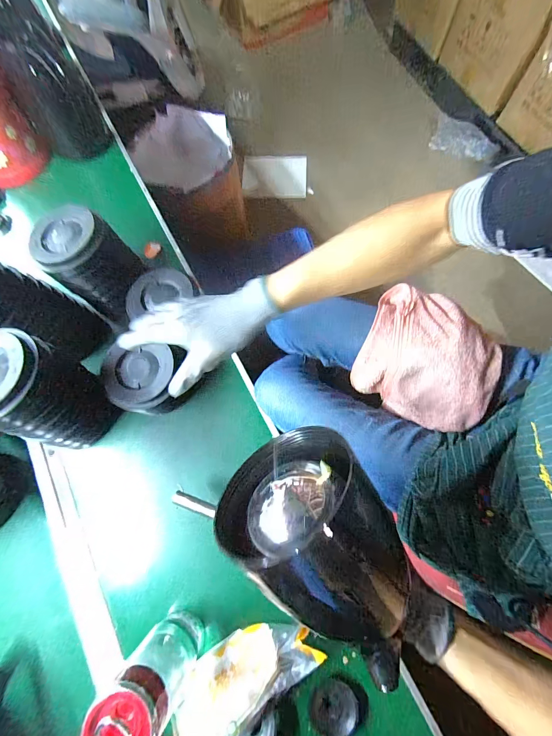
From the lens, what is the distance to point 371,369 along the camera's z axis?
1.578 feet

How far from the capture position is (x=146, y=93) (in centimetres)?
121.4

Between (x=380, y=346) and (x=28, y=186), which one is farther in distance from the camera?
(x=28, y=186)

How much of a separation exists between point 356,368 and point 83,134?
32.35 inches

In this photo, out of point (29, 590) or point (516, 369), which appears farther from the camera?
point (29, 590)

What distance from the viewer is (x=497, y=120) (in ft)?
4.770

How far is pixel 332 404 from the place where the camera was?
48.1 cm

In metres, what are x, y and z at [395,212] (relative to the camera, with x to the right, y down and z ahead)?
(0.127, -0.164, 0.332)

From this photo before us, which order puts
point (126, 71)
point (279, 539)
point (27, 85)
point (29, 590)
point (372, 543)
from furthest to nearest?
1. point (126, 71)
2. point (27, 85)
3. point (29, 590)
4. point (372, 543)
5. point (279, 539)

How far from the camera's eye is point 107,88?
118.9 centimetres

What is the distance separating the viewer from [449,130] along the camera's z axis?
5.021ft

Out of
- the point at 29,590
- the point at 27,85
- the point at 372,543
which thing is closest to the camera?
the point at 372,543

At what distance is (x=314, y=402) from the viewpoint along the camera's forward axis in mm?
477

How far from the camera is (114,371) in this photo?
0.475 meters

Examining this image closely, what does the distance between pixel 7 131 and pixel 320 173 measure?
1.616 m

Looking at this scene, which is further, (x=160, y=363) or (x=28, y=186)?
(x=28, y=186)

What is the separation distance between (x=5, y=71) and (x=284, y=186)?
119.2cm

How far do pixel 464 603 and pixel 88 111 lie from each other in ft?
3.930

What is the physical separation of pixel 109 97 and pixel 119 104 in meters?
0.038

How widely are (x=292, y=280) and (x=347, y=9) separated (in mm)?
2519

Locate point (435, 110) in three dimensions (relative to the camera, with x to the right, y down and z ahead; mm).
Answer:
(809, -1306, 1592)

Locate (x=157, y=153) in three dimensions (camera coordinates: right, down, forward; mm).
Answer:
(-451, -818, 1196)

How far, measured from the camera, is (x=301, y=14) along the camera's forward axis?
1874 millimetres
